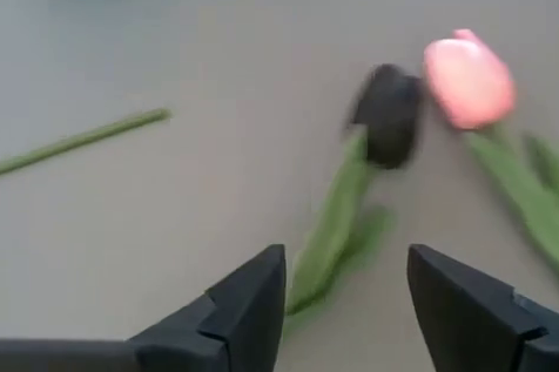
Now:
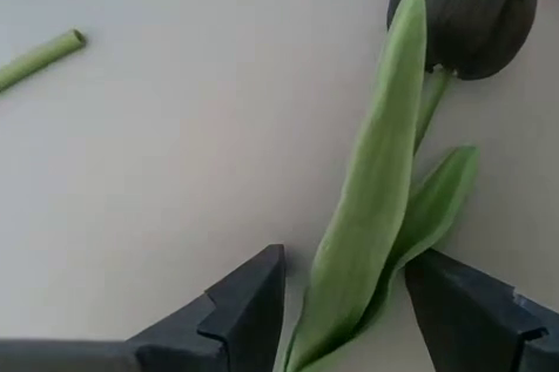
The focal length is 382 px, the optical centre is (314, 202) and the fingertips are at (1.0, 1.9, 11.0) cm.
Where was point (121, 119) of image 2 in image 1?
[181, 165]
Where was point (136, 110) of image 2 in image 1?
[192, 161]
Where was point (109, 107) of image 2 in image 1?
[174, 157]
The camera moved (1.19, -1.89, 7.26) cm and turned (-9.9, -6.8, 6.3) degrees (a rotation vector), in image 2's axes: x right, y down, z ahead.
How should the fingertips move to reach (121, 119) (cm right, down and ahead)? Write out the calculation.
Same point in image 1: (181, 165)
Lens distortion: small
Without the rotation = (181, 165) rotated by (9.9, 6.8, -6.3) degrees = (220, 112)
Parallax in x = 220 - 121 = 99 px
Pixels from centre = 220 - 314 = -94 px
Depth = (focal length * move right - pixels from centre * move ahead) / parallax = (382 * 1.19 - (-94) * 7.26) / 99 = (454.58 - (-682.44)) / 99 = 1137.02 / 99 = 11.5 cm
Right of the camera = (x - centre x) * depth / focal length = (121 - 314) * 11.5 / 382 = -5.8 cm
Down from the camera = (y - centre y) * depth / focal length = (119 - 202) * 11.5 / 382 = -2.5 cm
Offset = (right, down, depth) - fingertips = (-5.8, -2.5, 11.5) - (1.0, 1.9, 11.0) = (-6.8, -4.4, 0.5) cm
Between the fingers? no
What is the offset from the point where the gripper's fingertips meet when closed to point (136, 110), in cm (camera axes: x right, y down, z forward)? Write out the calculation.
Same point in image 1: (192, 161)
Lens distortion: small
Without the rotation = (192, 161) rotated by (9.9, 6.8, -6.3) degrees = (230, 106)
Parallax in x = 230 - 136 = 94 px
Pixels from centre = 230 - 314 = -84 px
Depth = (focal length * move right - pixels from centre * move ahead) / parallax = (382 * 1.19 - (-84) * 7.26) / 94 = (454.58 - (-609.84)) / 94 = 1064.42 / 94 = 11.3 cm
Right of the camera = (x - centre x) * depth / focal length = (136 - 314) * 11.3 / 382 = -5.3 cm
Down from the camera = (y - centre y) * depth / focal length = (110 - 202) * 11.3 / 382 = -2.7 cm
Offset = (right, down, depth) - fingertips = (-5.3, -2.7, 11.3) - (1.0, 1.9, 11.0) = (-6.3, -4.6, 0.3) cm
Between the fingers? no
